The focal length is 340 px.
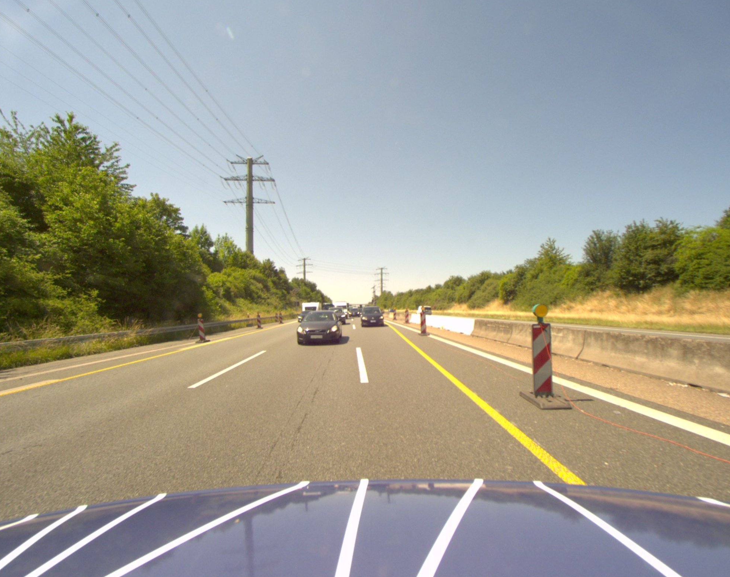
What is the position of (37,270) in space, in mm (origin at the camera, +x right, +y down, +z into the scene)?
(-16075, -820, 16664)

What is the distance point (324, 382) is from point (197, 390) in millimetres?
2655

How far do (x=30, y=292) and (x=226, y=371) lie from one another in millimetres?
11654

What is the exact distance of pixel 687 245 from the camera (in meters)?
31.3

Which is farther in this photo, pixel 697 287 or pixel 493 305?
pixel 493 305

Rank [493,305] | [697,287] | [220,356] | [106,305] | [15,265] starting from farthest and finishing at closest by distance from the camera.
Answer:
[493,305] → [697,287] → [106,305] → [15,265] → [220,356]

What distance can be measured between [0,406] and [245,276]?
171ft

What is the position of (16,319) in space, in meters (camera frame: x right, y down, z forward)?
(-13.74, 1.25, 13.26)

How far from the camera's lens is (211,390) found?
704 centimetres

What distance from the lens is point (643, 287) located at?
35.5 meters

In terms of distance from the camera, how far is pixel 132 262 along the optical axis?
19440 millimetres

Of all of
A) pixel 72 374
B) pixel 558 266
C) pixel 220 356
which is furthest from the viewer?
pixel 558 266

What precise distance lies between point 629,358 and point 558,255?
178ft

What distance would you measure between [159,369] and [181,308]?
68.7ft

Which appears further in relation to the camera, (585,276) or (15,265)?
(585,276)

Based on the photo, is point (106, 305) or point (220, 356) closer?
point (220, 356)

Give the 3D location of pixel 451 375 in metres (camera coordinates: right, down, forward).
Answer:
(2.01, 2.04, 7.76)

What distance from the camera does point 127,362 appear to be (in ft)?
37.9

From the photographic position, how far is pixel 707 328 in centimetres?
2153

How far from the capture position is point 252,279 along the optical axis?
64.6 m

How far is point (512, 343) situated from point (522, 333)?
0.60 m

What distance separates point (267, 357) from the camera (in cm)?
1162

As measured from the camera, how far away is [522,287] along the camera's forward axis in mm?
56615
